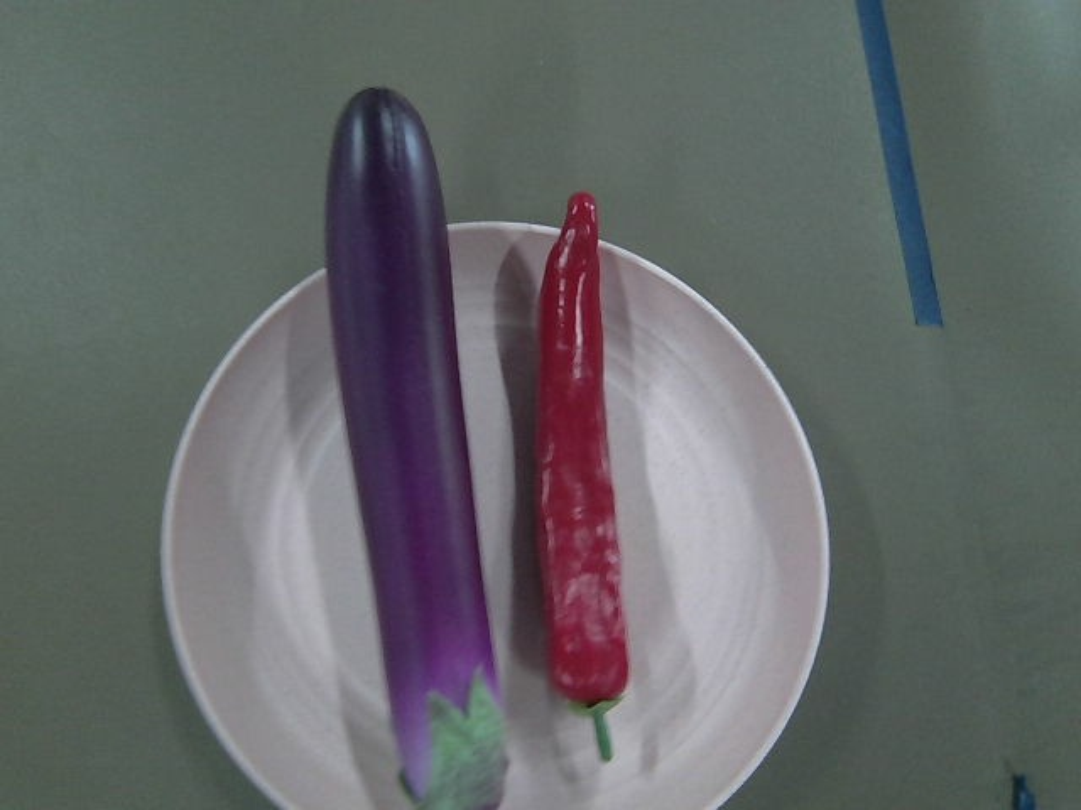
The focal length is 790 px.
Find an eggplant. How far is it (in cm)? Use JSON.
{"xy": [389, 248], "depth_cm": 24.5}
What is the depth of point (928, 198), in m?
0.308
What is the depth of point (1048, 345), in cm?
29.8
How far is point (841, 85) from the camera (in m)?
0.316
